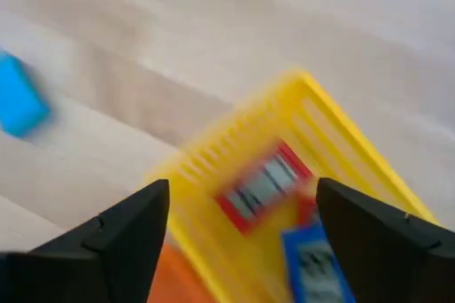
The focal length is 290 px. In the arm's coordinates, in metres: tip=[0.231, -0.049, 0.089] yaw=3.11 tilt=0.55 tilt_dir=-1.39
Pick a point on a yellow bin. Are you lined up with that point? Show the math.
Yellow bin: pixel (291, 153)
Where the gripper would land: (251, 193)
Error right in the picture ~ 0.029 m
Error up in the picture ~ 0.028 m
Picture right, in the arm's axes = (cos(yaw), sin(yaw)) = (cos(3.11), sin(3.11)) = (-1.000, 0.032)
Picture up, in the arm's axes = (-sin(yaw), cos(yaw)) = (-0.032, -1.000)
Move = error right * picture right + error up * picture up = 0.029 * (-1.000, 0.032) + 0.028 * (-0.032, -1.000) = (-0.030, -0.027) m
Goal = tip + move = (0.231, -0.049) + (-0.030, -0.027) = (0.201, -0.076) m
Distance to move = sqrt((-0.030)**2 + (-0.027)**2) = 0.040 m
Lined up (within 0.02 m)? 0.040 >= 0.02, so no
